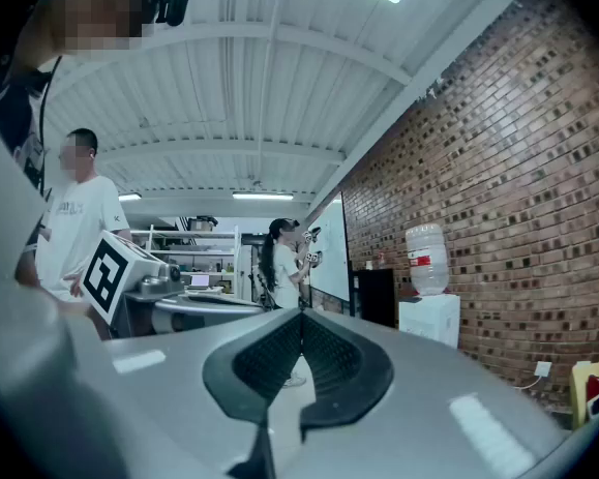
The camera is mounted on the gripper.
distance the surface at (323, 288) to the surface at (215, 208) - 3.17 metres
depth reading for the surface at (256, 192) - 3.14 metres
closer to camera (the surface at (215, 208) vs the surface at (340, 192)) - The surface at (340, 192)
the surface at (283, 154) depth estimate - 2.17 metres
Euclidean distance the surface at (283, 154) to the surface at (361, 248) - 1.76 metres
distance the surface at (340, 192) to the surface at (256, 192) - 2.34 metres
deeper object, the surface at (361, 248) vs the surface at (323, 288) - The surface at (361, 248)
